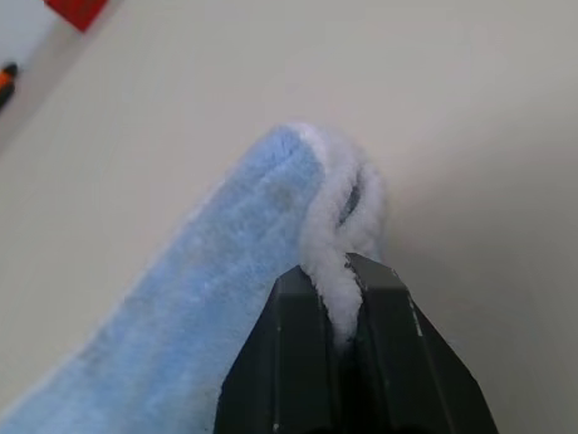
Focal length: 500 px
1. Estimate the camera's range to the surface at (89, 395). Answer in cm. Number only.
14.9
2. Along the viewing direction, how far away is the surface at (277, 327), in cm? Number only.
6.7
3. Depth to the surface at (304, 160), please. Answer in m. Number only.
0.117
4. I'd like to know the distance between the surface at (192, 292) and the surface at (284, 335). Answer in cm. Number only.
6.1
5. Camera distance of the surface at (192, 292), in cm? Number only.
12.2
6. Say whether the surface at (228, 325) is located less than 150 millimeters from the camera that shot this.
yes
